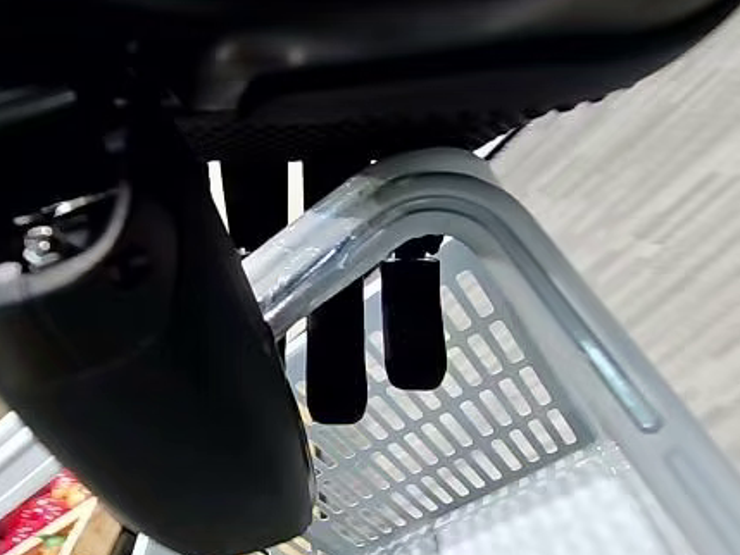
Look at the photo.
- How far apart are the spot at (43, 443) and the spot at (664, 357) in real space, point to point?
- 1.195 m
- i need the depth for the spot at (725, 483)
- 0.104 m
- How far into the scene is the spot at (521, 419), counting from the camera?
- 0.367 m
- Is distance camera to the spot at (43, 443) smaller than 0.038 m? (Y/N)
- N
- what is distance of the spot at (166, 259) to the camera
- 0.056 m
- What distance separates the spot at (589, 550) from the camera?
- 0.321 m
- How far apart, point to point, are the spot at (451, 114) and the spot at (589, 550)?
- 0.330 m
